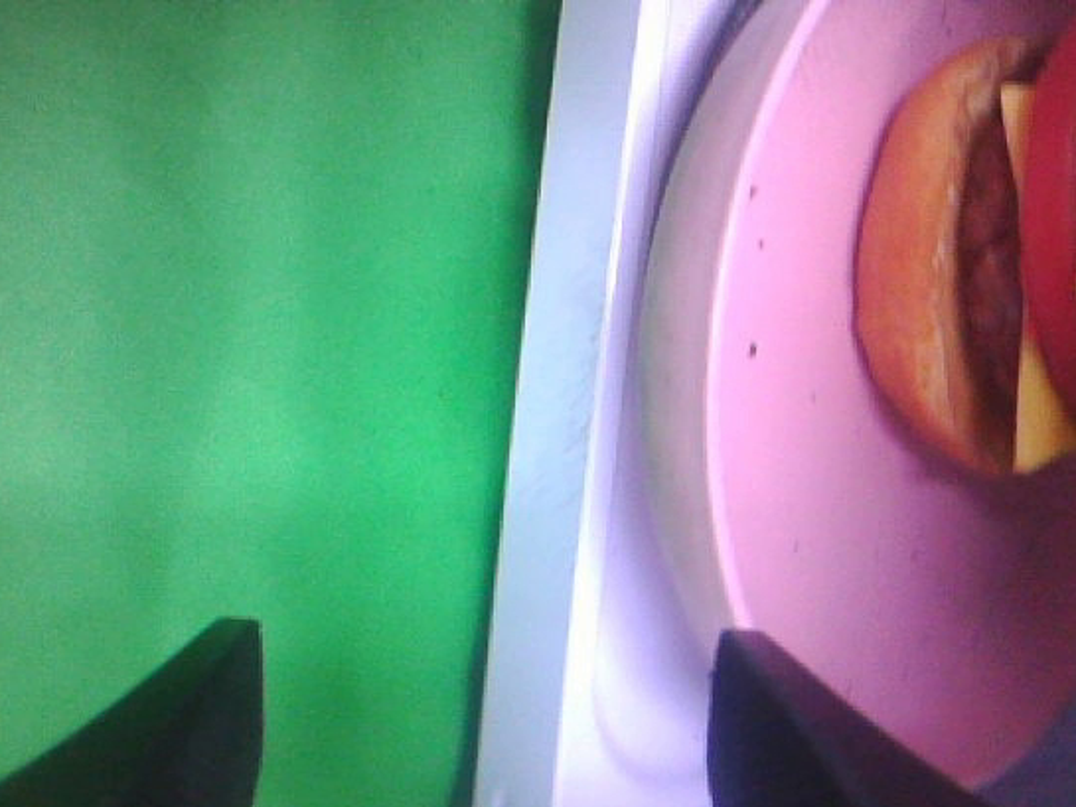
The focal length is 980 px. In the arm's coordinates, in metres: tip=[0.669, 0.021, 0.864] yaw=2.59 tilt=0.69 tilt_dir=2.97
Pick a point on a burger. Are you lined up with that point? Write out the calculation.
Burger: pixel (994, 320)
Where the gripper would land if lowered straight down: (180, 539)
Offset right in the picture ≈ 0.144 m
Offset up in the picture ≈ 0.046 m
Picture right, in the arm's axes = (cos(yaw), sin(yaw)) = (cos(2.59), sin(2.59)) = (-0.852, 0.524)
Picture up, in the arm's axes = (-sin(yaw), cos(yaw)) = (-0.524, -0.852)
Move = offset right × picture right + offset up × picture up = 0.144 × (-0.852, 0.524) + 0.046 × (-0.524, -0.852) = (-0.147, 0.036) m
Target = tip + move = (0.669, 0.021) + (-0.147, 0.036) = (0.522, 0.057) m
Length of the move = √((-0.147)² + 0.036²) = 0.151 m
Lined up (within 0.02 m)? 0.151 ≥ 0.02, so no
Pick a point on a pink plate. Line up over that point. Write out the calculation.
Pink plate: pixel (954, 600)
Where the gripper would land if lowered straight down: (180, 539)
Offset right in the picture ≈ 0.187 m
Offset up in the picture ≈ -0.029 m
Picture right, in the arm's axes = (cos(yaw), sin(yaw)) = (cos(2.59), sin(2.59)) = (-0.852, 0.524)
Picture up, in the arm's axes = (-sin(yaw), cos(yaw)) = (-0.524, -0.852)
Move = offset right × picture right + offset up × picture up = 0.187 × (-0.852, 0.524) + (-0.029) × (-0.524, -0.852) = (-0.144, 0.123) m
Target = tip + move = (0.669, 0.021) + (-0.144, 0.123) = (0.525, 0.144) m
Length of the move = √((-0.144)² + 0.123²) = 0.189 m
Already lined up (within 0.02 m)? 0.189 ≥ 0.02, so no
